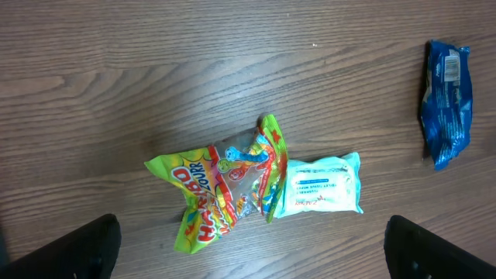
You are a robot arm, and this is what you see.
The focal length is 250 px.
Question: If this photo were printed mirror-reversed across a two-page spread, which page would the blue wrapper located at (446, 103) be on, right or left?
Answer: left

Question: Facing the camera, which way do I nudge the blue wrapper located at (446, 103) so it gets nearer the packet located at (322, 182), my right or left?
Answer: right

